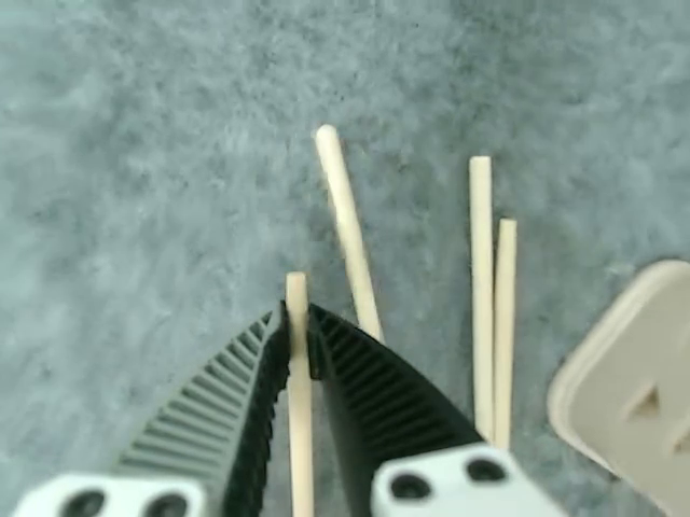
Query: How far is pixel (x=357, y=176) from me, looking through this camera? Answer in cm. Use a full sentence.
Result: Measured from the camera, pixel (x=357, y=176) is 14.9 cm away.
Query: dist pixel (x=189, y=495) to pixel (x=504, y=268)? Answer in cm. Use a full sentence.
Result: Between pixel (x=189, y=495) and pixel (x=504, y=268), the distance is 12.3 cm.
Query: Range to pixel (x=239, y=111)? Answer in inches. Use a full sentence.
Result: Pixel (x=239, y=111) lies at roughly 5.4 in from the camera.
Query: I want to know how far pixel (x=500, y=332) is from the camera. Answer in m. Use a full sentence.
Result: Pixel (x=500, y=332) sits 0.165 m from the camera.
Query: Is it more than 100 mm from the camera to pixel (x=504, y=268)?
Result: yes
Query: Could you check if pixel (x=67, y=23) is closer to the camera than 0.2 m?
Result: yes
